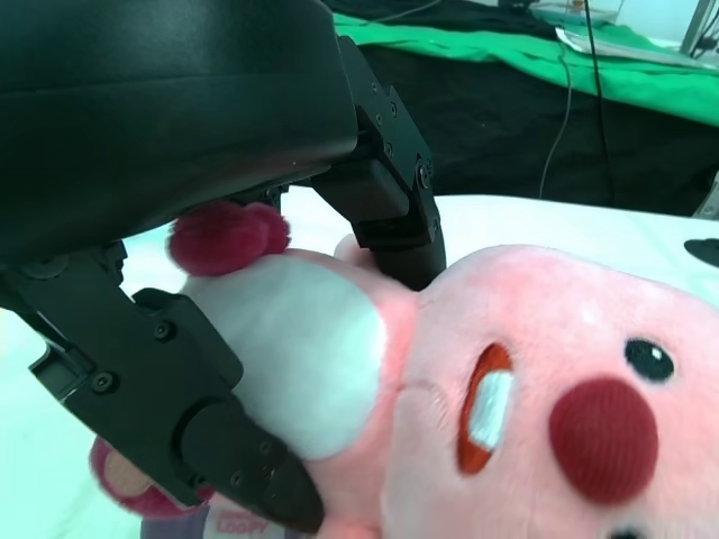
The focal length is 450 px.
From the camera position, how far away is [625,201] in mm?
778

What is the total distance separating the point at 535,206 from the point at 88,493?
0.453m

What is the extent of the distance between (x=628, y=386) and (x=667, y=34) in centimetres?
206.6

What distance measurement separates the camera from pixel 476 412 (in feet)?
0.281

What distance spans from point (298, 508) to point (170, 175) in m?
0.073

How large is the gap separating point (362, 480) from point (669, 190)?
0.874 metres

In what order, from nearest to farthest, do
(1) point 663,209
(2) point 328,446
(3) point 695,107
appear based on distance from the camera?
(2) point 328,446 < (3) point 695,107 < (1) point 663,209

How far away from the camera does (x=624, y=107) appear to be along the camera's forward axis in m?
0.689

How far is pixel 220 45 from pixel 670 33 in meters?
2.089

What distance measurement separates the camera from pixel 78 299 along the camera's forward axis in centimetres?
7.1

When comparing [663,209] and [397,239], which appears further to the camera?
[663,209]

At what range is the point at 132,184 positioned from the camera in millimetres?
60

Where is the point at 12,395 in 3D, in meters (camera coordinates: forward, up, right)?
(0.220, -0.063, -0.176)

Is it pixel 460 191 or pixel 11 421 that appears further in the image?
pixel 460 191

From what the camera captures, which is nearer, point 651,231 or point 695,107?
point 651,231

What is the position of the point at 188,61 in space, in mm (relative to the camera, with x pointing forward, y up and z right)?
(62, 29, -25)

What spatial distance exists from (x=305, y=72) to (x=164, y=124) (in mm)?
29

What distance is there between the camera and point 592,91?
2.229 ft

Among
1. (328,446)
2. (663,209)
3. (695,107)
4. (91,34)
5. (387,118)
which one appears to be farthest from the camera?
(663,209)

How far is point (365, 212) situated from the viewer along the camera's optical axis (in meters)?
0.135

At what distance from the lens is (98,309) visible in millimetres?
73

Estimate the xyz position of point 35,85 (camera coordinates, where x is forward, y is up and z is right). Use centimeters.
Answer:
(5.2, 2.2, -3.9)

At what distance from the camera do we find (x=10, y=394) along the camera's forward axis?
22.1cm
